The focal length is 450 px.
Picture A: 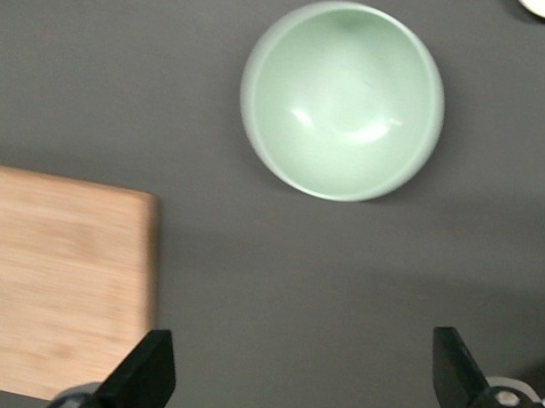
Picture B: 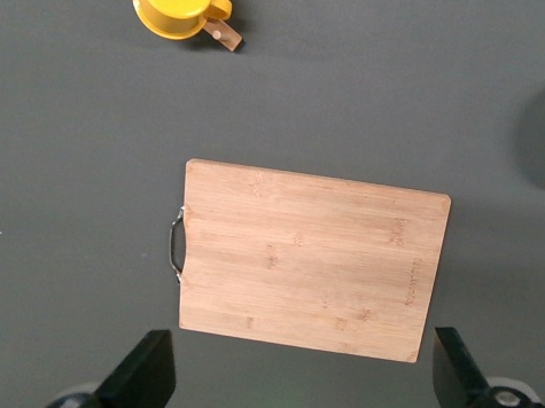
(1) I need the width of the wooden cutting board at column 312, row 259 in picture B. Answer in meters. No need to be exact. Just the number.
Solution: 0.33
